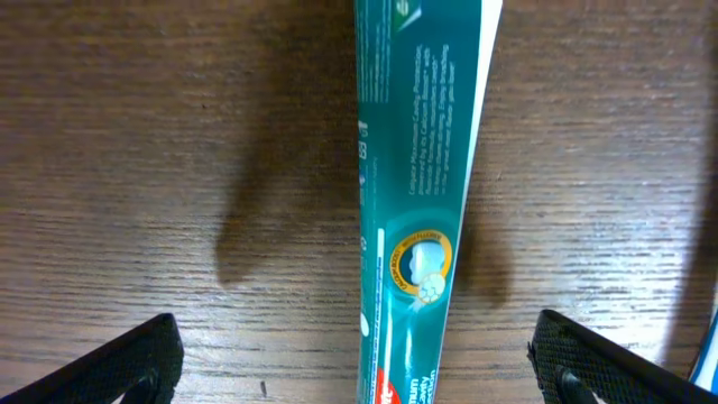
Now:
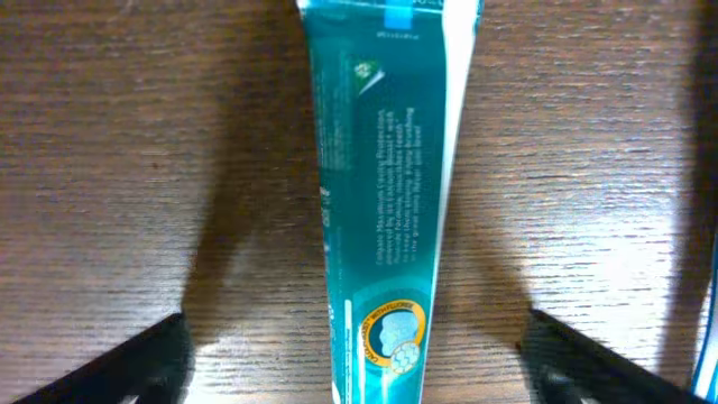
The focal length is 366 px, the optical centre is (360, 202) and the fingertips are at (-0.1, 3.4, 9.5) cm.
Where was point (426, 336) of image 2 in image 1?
[452, 272]
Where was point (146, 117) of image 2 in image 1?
[197, 59]
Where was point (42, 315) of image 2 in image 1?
[97, 249]
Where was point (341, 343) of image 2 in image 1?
[372, 273]
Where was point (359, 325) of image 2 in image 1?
[391, 253]
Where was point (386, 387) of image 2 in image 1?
[413, 315]
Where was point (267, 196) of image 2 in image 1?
[305, 138]
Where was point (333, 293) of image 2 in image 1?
[367, 224]
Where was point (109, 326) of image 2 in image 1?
[155, 260]
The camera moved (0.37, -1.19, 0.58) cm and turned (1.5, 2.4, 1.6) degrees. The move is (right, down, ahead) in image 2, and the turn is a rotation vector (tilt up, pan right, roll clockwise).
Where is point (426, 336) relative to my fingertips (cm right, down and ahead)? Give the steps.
Same point in image 1: (452, 272)
Lens distortion: small
Corrected for the turn = (452, 272) rotated by (-1.5, -2.4, -1.6) degrees = (438, 279)
Parallax in y = 279 − 336 = -57 px
Pixels from centre = 279 − 202 = 77 px
Depth = (focal length × move down − pixels from centre × move ahead) / parallax = (366 × (-1.19) − 77 × 0.58) / (-57) = (-435.54 − 44.66) / (-57) = -480.2 / (-57) = 8.4 cm
Right of the camera = (x − centre x) × depth / focal length = (426 − 360) × 8.4 / 366 = 1.5 cm
Down from the camera = (y − centre y) × depth / focal length = (336 − 202) × 8.4 / 366 = 3.1 cm
Offset = (right, down, depth) − fingertips = (1.5, 3.1, 8.4) − (-0.1, 3.4, 9.5) = (1.6, -0.3, -1.1) cm
Is that point where the fingertips would close? yes
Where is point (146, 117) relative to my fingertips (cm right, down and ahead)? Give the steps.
Same point in image 1: (197, 59)
Lens distortion: small
Corrected for the turn = (197, 59) rotated by (-1.5, -2.4, -1.6) degrees = (176, 72)
Parallax in y = 72 − 117 = -45 px
Pixels from centre = 72 − 202 = -130 px
Depth = (focal length × move down − pixels from centre × move ahead) / parallax = (366 × (-1.19) − (-130) × 0.58) / (-45) = (-435.54 − (-75.4)) / (-45) = -360.14 / (-45) = 8.0 cm
Right of the camera = (x − centre x) × depth / focal length = (146 − 360) × 8.0 / 366 = -4.7 cm
Down from the camera = (y − centre y) × depth / focal length = (117 − 202) × 8.0 / 366 = -1.9 cm
Offset = (right, down, depth) − fingertips = (-4.7, -1.9, 8.0) − (-0.1, 3.4, 9.5) = (-4.6, -5.3, -1.5) cm
Is that point where the fingertips would close? no
